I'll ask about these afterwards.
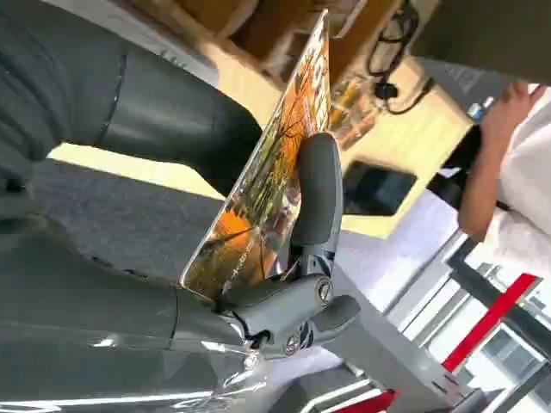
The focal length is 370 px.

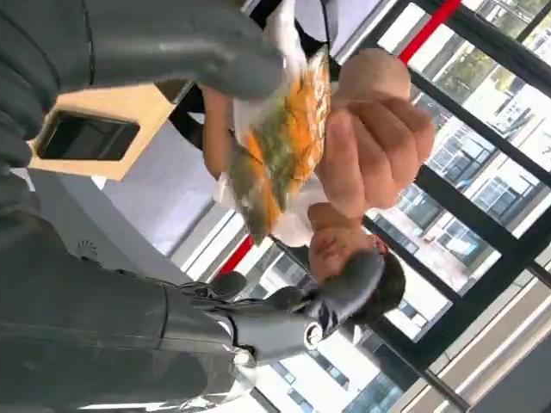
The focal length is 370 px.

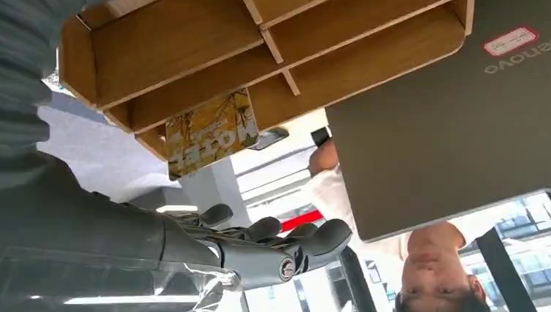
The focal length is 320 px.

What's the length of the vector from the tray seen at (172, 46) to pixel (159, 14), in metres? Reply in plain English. It comes to 0.03 m.
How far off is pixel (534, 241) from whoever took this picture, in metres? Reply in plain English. I'd estimate 2.80 m.
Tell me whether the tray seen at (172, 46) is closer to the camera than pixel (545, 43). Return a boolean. True
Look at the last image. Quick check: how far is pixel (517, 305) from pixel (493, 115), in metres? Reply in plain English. Looks like 3.25 m.
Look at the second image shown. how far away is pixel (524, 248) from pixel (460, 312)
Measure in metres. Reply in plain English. Around 0.72 m, point to point.
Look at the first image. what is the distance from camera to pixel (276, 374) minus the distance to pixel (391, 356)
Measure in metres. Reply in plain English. Pixel (276, 374) sits 1.59 m further back.
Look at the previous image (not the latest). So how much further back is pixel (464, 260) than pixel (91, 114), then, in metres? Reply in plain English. Something like 2.45 m.
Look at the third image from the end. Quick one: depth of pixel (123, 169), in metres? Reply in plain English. Pixel (123, 169) sits about 0.30 m away.
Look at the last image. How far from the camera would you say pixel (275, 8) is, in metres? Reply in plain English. Looks like 0.15 m.
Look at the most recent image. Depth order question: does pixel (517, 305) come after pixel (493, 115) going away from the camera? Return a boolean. True
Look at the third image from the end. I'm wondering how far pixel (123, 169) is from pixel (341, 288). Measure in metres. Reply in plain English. That's roughly 1.13 m.
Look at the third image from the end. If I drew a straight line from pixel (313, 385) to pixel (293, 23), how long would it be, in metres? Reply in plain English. Straight line: 3.09 m.
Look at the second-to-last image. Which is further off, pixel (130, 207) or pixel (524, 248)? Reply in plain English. pixel (524, 248)
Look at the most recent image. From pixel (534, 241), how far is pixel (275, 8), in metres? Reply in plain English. approx 3.56 m
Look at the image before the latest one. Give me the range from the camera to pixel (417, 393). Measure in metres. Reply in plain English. 3.25 m, roughly.
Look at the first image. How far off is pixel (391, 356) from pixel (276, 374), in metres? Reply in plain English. About 1.80 m apart.
